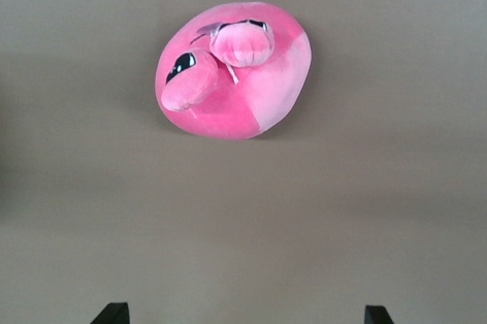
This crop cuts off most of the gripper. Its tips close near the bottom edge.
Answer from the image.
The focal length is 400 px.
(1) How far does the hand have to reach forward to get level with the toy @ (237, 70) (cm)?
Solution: 22.9 cm
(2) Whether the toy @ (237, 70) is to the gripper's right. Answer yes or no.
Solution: no
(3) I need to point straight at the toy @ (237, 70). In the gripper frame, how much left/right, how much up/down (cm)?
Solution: left: 2.5 cm and up: 12.8 cm
